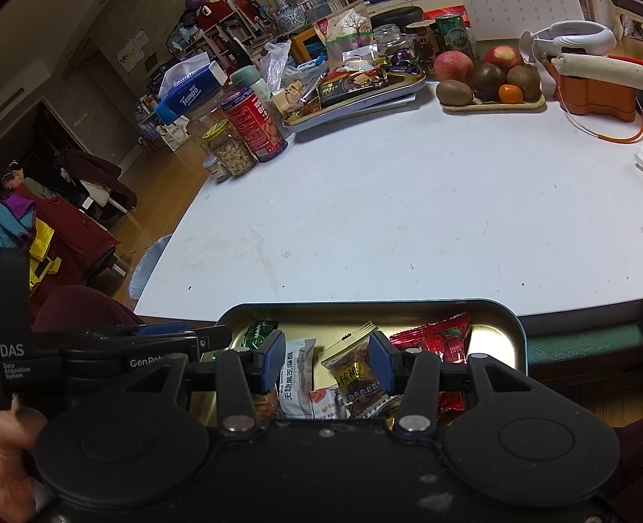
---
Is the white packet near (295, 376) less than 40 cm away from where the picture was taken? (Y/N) Y
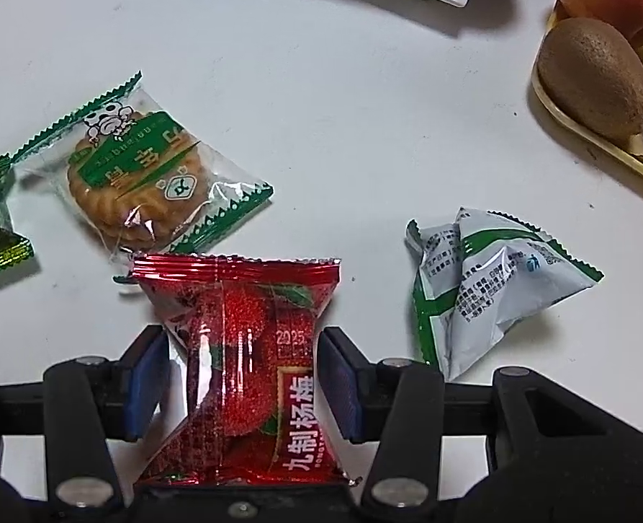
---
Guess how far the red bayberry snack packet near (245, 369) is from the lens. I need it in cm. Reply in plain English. Somewhere near 13.7 cm.
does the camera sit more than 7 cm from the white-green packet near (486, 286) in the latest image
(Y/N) Y
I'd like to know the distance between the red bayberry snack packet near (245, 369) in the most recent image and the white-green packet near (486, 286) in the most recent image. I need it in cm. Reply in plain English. Just about 7.9 cm.
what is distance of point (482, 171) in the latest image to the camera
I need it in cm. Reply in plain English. Estimated at 22.8 cm.
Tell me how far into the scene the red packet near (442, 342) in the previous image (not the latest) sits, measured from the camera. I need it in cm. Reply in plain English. Its depth is about 20.1 cm.
